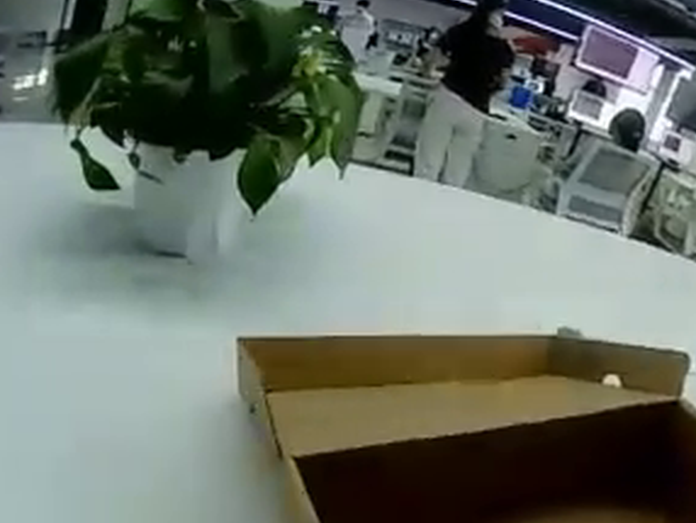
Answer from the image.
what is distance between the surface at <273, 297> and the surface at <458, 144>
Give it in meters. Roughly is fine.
2.42
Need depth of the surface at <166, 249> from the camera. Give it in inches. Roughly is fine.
23
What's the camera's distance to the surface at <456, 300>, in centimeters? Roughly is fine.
60
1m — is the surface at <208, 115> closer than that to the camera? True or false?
true
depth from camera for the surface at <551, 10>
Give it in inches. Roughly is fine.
218
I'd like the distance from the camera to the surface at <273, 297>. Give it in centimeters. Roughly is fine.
53
